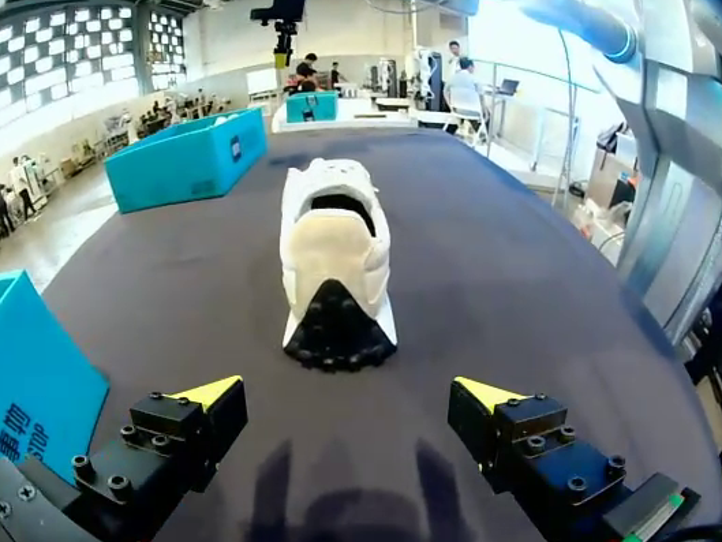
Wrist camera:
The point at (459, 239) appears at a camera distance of 36.8 cm.
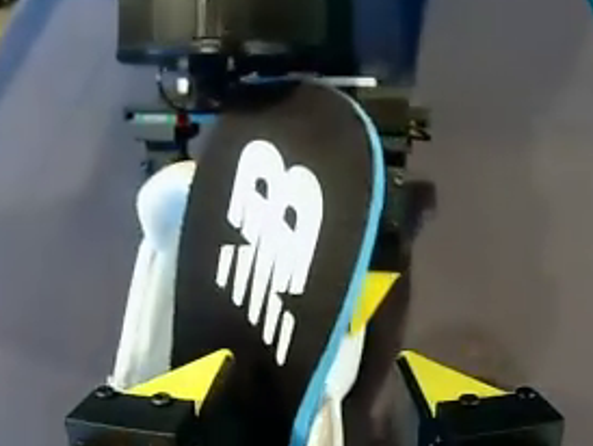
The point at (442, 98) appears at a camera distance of 25.6 cm.
